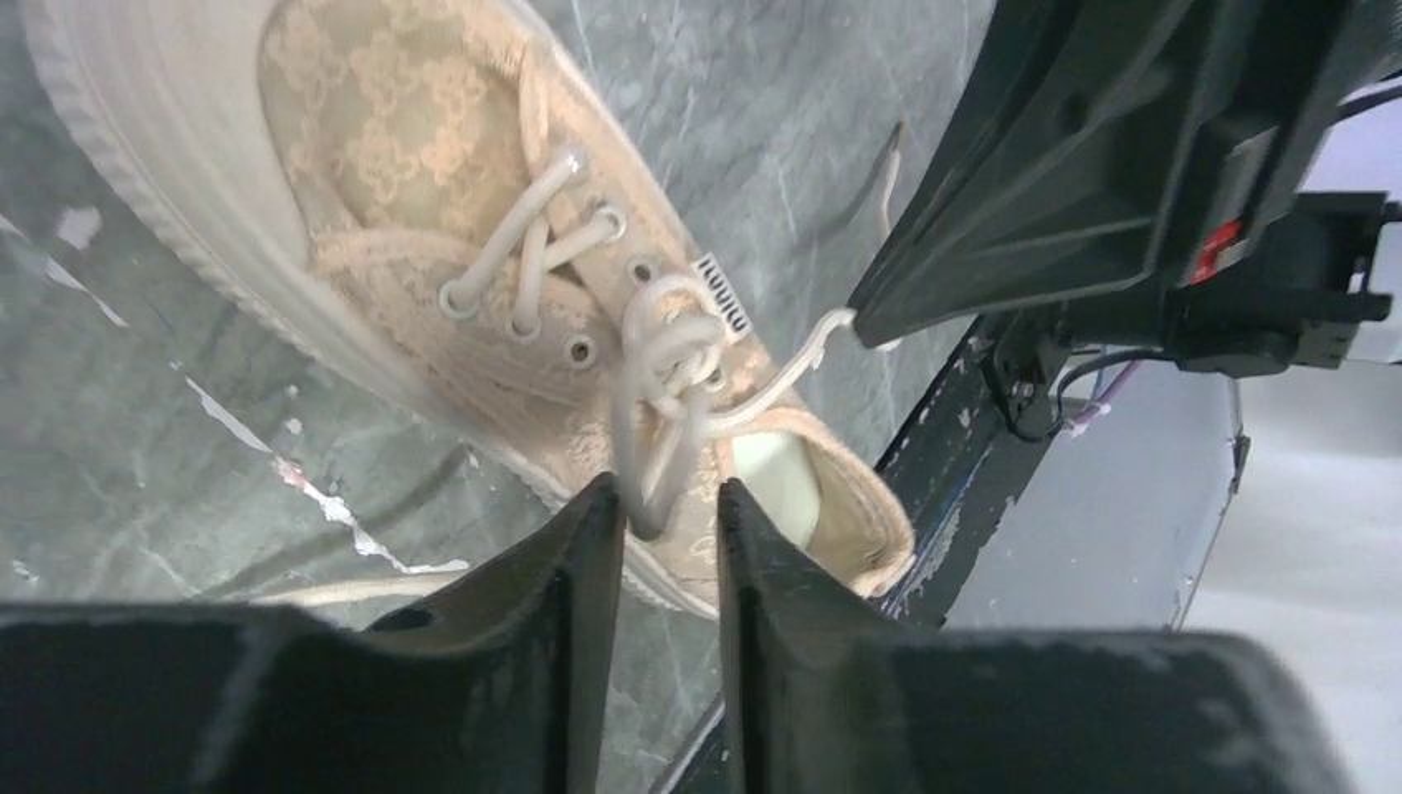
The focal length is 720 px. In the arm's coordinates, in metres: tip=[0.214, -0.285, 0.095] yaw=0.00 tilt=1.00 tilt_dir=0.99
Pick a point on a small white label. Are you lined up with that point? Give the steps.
Small white label: at (708, 268)
Spot straight below the gripper: (585, 460)
Gap right in the picture: about 0.036 m
Gap up in the picture: about 0.048 m
Picture right, in the arm's axes = (cos(yaw), sin(yaw)) = (cos(0.00), sin(0.00)) = (1.000, 0.000)
Picture up, in the arm's axes = (-sin(yaw), cos(yaw)) = (0.000, 1.000)
Move = gap right * picture right + gap up * picture up = 0.036 * (1.000, 0.000) + 0.048 * (0.000, 1.000) = (0.036, 0.048) m
Target = tip + move = (0.214, -0.285) + (0.036, 0.048) = (0.250, -0.237) m
Distance to move = sqrt(0.036^2 + 0.048^2) = 0.060 m
Lined up (within 0.02 m)? 0.060 >= 0.02, so no
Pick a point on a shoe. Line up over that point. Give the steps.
Shoe: at (503, 305)
Spot straight below the gripper: (585, 460)
Gap right in the picture: about -0.020 m
Gap up in the picture: about 0.037 m
Picture right, in the arm's axes = (cos(yaw), sin(yaw)) = (cos(0.00), sin(0.00)) = (1.000, 0.000)
Picture up, in the arm's axes = (-sin(yaw), cos(yaw)) = (0.000, 1.000)
Move = gap right * picture right + gap up * picture up = -0.020 * (1.000, 0.000) + 0.037 * (0.000, 1.000) = (-0.020, 0.037) m
Target = tip + move = (0.214, -0.285) + (-0.020, 0.037) = (0.194, -0.248) m
Distance to move = sqrt((-0.020)^2 + 0.037^2) = 0.042 m
Lined up before moving (within 0.02 m)? 0.042 >= 0.02, so no
